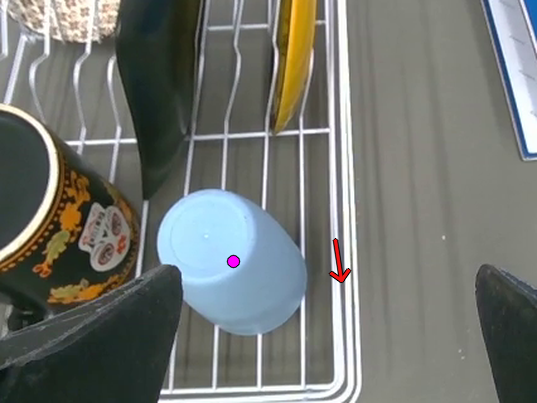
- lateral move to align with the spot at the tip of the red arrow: right 0.5cm
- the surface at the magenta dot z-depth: 24.8cm
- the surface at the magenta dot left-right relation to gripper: left
